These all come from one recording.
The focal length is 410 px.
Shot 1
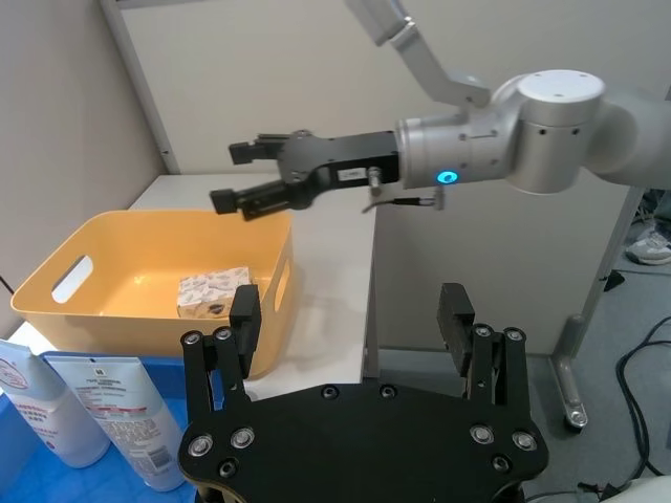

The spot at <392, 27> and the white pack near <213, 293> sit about thirty-two centimetres from each other.
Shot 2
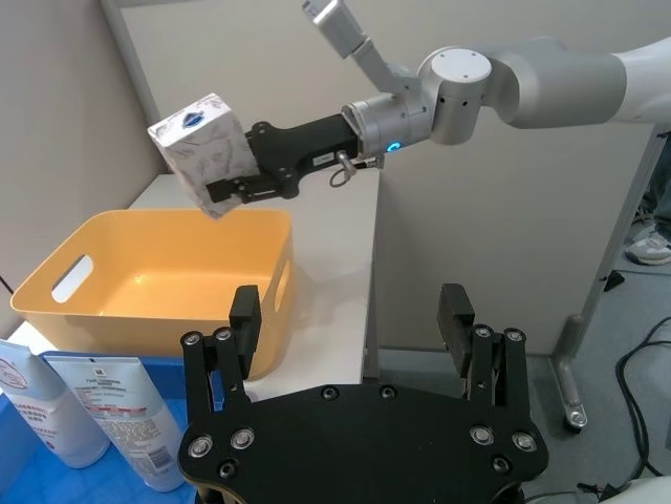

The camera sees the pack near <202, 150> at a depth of thirty-three centimetres.
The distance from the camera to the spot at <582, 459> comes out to ninety-seven centimetres.
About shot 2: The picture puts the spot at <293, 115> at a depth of seventy-six centimetres.
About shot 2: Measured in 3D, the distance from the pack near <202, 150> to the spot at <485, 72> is twenty-seven centimetres.
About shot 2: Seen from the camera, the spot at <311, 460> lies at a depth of ten centimetres.
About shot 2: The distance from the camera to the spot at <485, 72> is thirty-nine centimetres.
